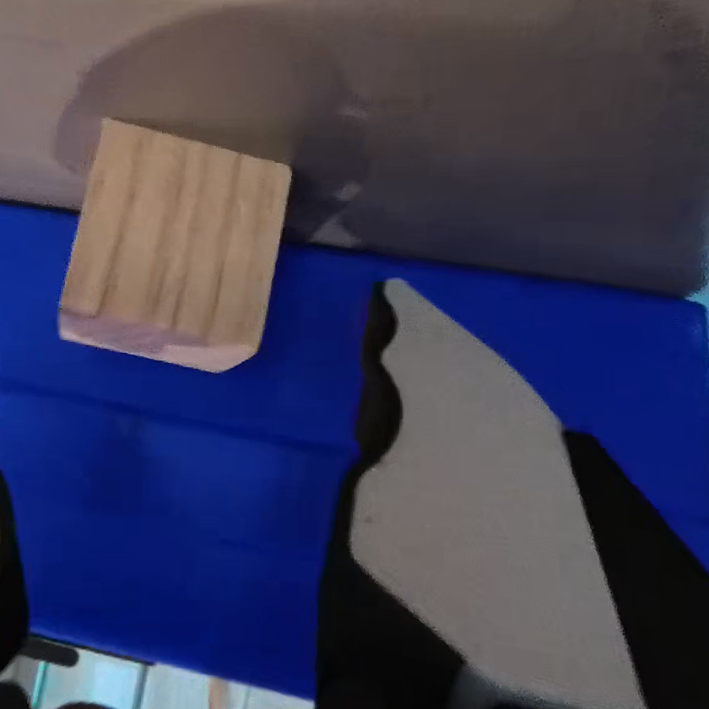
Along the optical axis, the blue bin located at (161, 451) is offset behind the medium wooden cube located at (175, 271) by 3 cm.
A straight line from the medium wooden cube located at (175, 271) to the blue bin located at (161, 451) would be 5 cm long.
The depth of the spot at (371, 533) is 8 cm.
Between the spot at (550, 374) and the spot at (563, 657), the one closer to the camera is the spot at (563, 657).
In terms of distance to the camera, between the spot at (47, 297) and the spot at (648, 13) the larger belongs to the spot at (47, 297).
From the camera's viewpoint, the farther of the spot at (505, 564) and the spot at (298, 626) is the spot at (298, 626).
